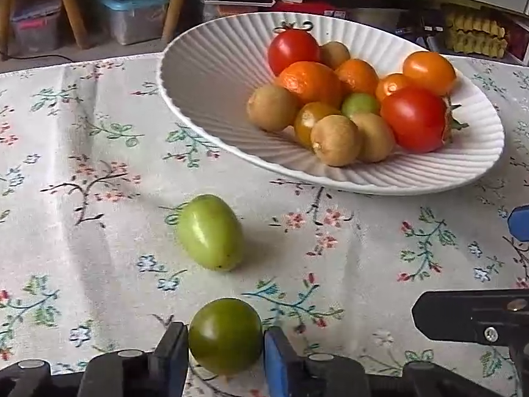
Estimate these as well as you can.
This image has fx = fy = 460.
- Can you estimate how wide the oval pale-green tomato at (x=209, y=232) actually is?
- Approx. 3.5 cm
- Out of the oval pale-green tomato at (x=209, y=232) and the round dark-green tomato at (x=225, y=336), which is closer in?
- The round dark-green tomato
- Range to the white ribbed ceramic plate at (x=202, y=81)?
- Approx. 26.0 cm
